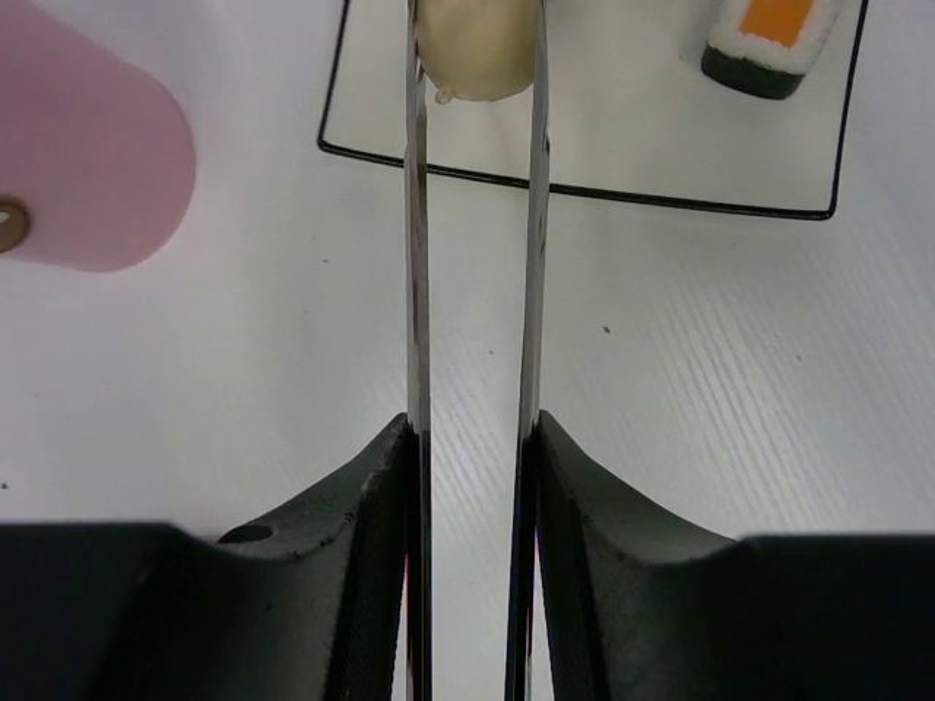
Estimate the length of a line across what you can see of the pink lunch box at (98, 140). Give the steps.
Physical span ≈ 9.8 cm
Edge pixels: (98, 44), (98, 270)
Span in the image = 270 - 44 = 226 px
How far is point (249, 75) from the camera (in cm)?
27.5
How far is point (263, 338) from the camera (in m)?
0.278
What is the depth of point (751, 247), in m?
0.246
